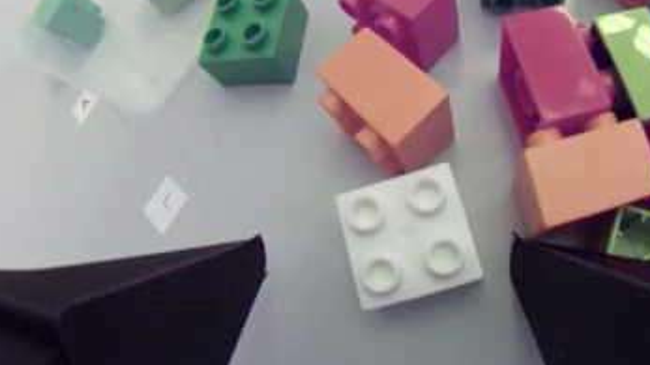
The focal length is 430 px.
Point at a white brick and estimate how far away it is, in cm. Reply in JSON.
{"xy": [409, 234], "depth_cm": 10.4}
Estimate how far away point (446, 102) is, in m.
0.105
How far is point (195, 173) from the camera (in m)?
0.145
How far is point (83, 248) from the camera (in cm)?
14.5
